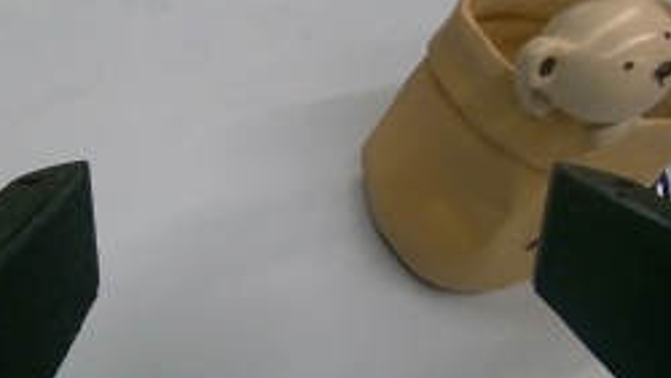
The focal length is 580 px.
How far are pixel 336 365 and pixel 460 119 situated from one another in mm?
77

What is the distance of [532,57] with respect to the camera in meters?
0.121

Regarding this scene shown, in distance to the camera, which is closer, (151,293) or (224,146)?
(151,293)

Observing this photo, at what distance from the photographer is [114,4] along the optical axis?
0.243m

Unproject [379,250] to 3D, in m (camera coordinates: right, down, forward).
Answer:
(0.014, 0.021, 0.197)

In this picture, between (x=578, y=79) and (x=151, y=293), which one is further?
(x=151, y=293)

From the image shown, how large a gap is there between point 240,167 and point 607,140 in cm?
11.6

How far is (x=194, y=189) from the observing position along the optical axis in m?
0.194

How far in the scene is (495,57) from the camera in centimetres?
14.4

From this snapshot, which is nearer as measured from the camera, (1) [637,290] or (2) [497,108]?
(1) [637,290]

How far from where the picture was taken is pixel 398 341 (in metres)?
0.178

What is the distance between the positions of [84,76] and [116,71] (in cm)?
1.2

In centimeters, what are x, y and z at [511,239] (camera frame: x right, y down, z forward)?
(4.8, 1.4, 16.6)

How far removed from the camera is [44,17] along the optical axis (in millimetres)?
228

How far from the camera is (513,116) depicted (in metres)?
0.143

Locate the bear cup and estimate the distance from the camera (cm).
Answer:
[540,138], 14.2 cm

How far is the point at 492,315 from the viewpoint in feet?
0.633

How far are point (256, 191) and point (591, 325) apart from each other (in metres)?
0.128
